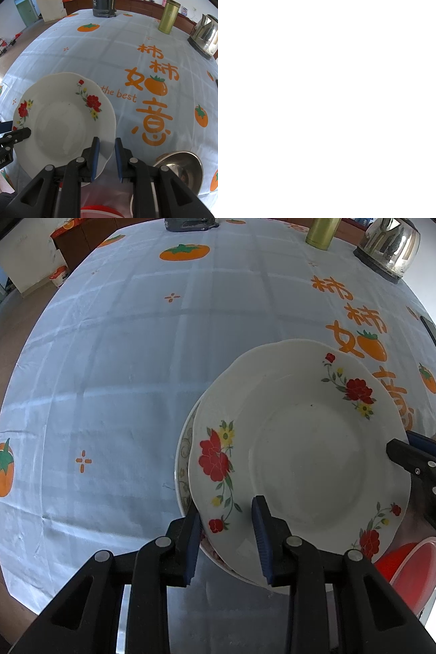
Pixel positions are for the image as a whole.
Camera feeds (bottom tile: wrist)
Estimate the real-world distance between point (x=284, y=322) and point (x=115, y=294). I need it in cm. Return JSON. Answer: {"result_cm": 24.5}
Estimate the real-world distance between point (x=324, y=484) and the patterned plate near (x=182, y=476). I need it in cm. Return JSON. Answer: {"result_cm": 10.2}
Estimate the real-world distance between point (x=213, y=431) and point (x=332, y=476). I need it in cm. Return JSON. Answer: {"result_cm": 9.7}
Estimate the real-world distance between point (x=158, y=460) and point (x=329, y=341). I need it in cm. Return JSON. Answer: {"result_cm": 23.0}
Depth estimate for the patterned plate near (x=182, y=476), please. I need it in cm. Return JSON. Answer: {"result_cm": 12.0}
